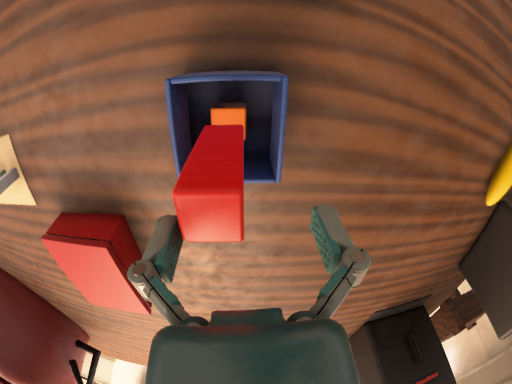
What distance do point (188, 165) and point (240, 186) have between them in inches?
1.18

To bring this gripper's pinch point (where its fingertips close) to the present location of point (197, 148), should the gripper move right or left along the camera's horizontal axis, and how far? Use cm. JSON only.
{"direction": "left", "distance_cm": 2.6}

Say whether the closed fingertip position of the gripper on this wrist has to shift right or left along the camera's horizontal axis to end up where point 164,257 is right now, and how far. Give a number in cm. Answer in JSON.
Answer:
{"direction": "left", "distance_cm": 3.5}

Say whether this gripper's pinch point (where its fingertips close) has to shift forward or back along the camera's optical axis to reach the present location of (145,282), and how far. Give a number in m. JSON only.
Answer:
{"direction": "back", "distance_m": 0.041}

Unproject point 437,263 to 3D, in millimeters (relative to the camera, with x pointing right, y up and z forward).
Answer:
(487, -192, 441)

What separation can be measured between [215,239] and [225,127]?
0.268 feet

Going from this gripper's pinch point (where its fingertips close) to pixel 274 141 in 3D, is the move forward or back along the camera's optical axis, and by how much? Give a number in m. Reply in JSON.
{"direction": "forward", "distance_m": 0.088}

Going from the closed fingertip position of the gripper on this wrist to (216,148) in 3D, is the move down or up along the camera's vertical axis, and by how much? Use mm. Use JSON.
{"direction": "up", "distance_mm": 38}

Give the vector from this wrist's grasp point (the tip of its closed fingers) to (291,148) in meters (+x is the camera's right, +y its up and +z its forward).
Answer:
(0.046, 0.066, 0.133)

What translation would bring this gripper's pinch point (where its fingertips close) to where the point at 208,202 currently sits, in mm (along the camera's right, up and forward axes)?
(-13, 11, -35)

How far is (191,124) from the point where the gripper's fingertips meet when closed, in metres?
0.149

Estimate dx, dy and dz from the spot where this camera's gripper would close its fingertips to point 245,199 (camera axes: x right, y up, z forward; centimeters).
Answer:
(-0.8, 0.6, 17.0)

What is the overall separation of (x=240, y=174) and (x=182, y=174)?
2.5 cm

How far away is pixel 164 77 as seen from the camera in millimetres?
198

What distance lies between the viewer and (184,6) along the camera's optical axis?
158 mm

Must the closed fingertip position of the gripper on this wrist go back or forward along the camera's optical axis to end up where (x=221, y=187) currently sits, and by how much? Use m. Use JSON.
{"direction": "back", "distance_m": 0.036}

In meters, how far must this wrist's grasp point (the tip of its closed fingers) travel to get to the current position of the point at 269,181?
0.090

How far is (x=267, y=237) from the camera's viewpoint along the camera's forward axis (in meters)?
0.330

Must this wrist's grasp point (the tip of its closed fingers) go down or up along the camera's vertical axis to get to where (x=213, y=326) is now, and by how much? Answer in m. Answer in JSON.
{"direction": "down", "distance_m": 0.023}

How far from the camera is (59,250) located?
0.242 metres
